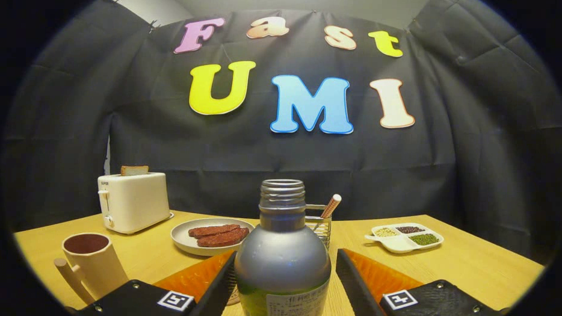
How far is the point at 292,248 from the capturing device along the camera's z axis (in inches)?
4.04

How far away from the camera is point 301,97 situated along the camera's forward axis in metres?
0.752

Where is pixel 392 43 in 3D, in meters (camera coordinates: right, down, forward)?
(0.606, -0.768, 0.796)

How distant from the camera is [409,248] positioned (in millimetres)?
290

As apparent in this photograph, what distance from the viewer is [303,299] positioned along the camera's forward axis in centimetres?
8.7

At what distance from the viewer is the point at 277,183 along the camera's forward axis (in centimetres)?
11.7

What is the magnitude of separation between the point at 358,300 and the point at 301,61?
927 mm

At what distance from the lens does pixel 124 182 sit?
0.359 meters

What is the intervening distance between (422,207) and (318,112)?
1.945 ft

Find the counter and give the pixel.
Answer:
(479, 264)

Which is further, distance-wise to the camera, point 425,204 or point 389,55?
point 389,55

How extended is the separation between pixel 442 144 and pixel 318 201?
1.974ft

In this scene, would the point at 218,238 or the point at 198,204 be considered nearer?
the point at 218,238

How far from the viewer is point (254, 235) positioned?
116 millimetres

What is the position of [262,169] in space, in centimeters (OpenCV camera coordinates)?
(-7.0, 4.7, 71.8)

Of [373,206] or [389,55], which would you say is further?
[389,55]

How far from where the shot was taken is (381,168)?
0.671m

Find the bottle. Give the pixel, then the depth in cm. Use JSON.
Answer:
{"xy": [282, 268], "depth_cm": 9.3}

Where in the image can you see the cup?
(92, 262)

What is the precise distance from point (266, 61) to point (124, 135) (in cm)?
83.2
